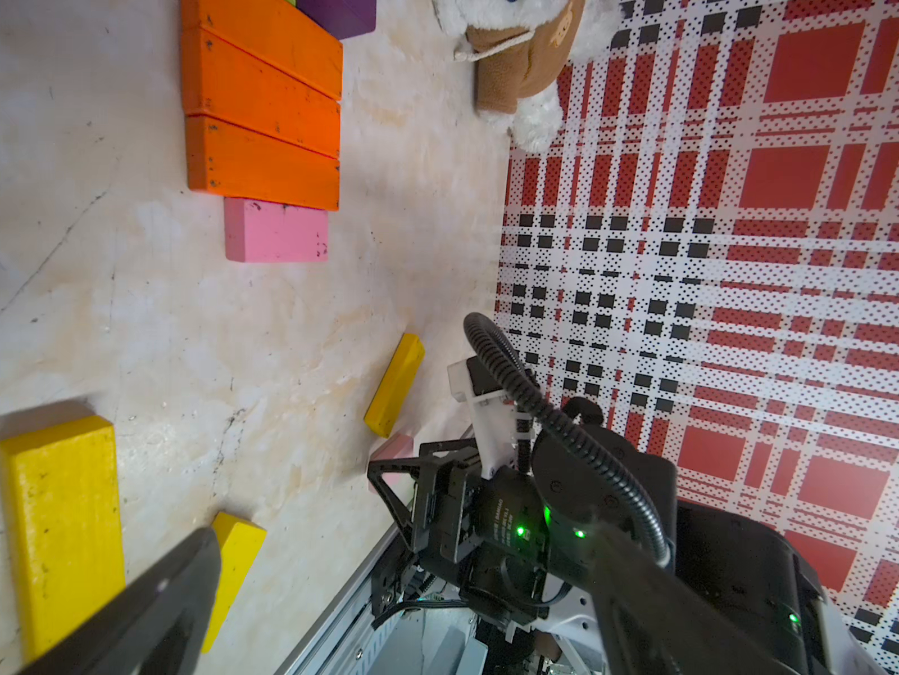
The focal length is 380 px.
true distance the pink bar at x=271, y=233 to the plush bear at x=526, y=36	33.3 centimetres
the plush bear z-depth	36.5 centimetres
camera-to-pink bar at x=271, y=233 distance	19.9 centimetres
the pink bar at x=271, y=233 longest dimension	6.0 centimetres
